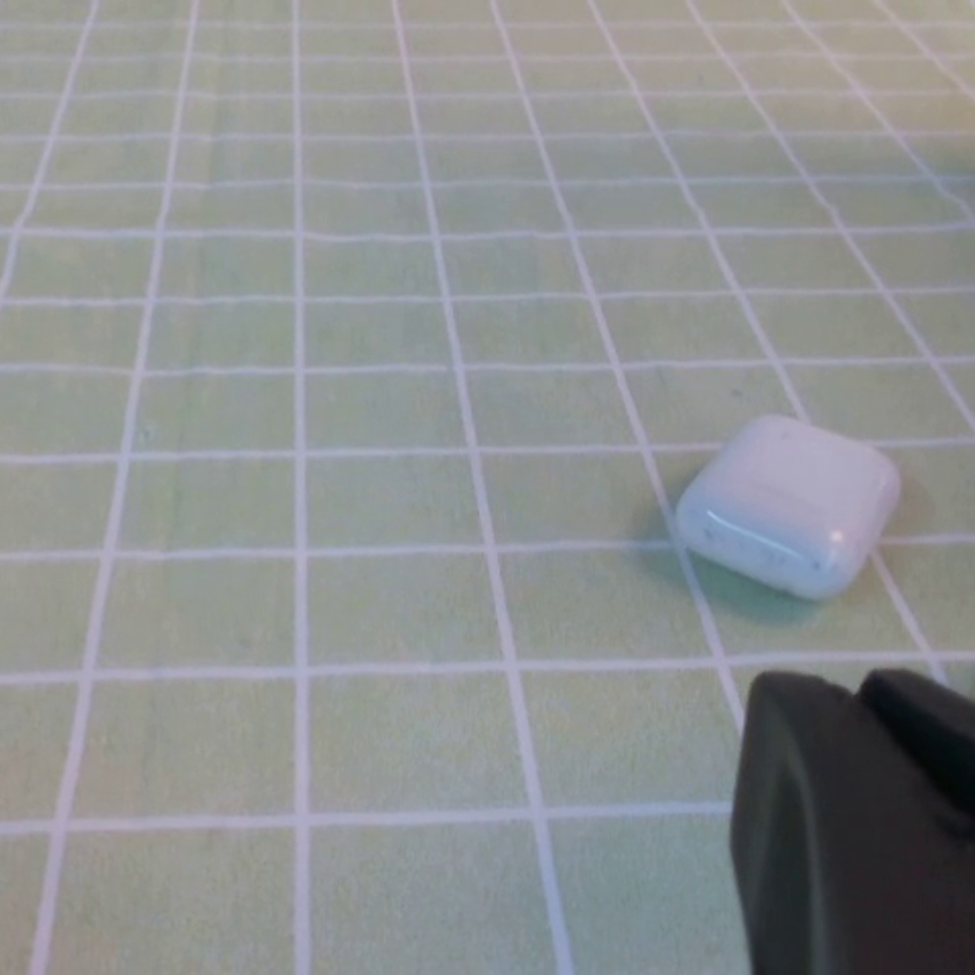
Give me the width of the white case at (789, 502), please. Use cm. 4.3 cm
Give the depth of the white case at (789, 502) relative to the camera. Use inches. 11.5 in
